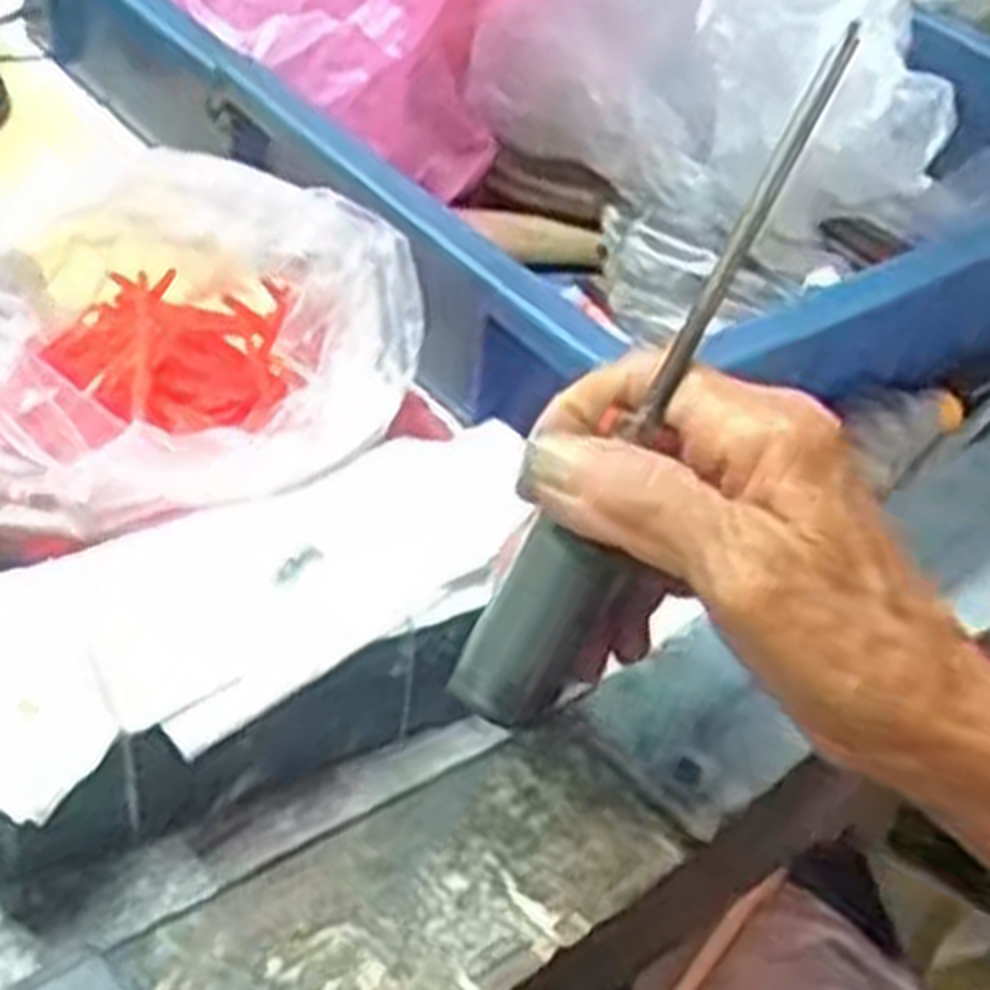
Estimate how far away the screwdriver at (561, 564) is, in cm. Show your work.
Edge pixels: (858, 36), (462, 707)
True span parallel to the image plane ~ 17.8 cm
Apparent span = sqrt((858 - 462)**2 + (707 - 36)**2) = 779 px
Focal length ~ 1580 px
Distance = focal length * true span / apparent span = 1580 * 17.8 / 779 = 36.1 cm
